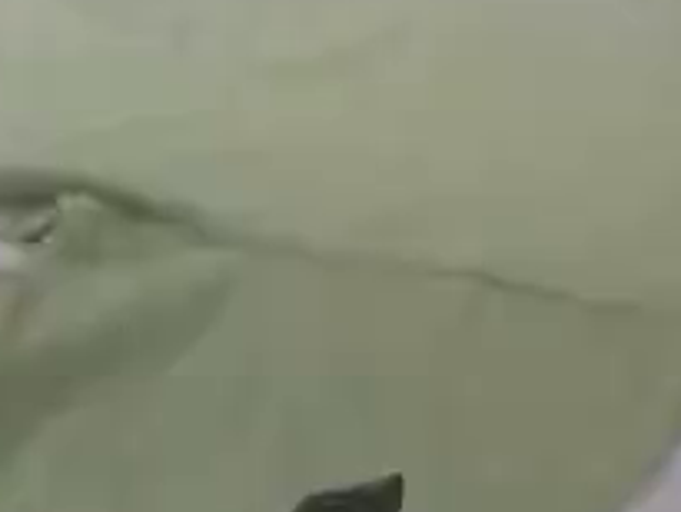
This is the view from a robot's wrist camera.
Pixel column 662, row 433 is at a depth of 0.282 meters.
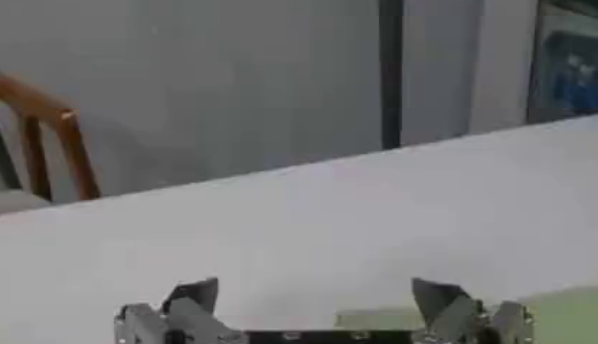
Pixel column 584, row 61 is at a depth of 1.129 meters.
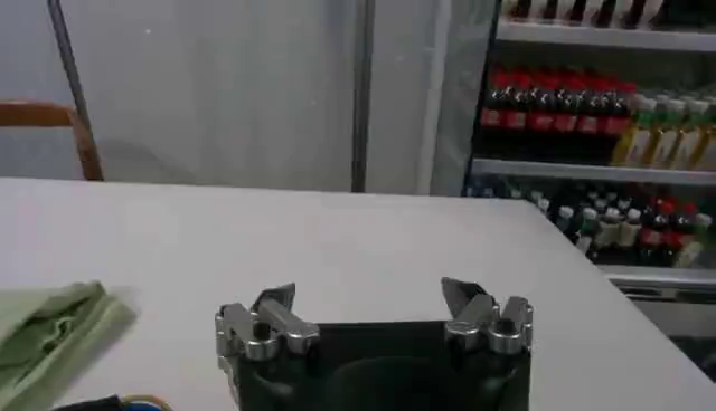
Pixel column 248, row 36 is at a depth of 1.486 meters.
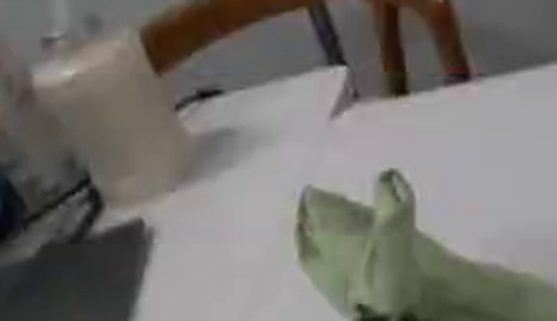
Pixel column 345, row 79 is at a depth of 0.694 meters.
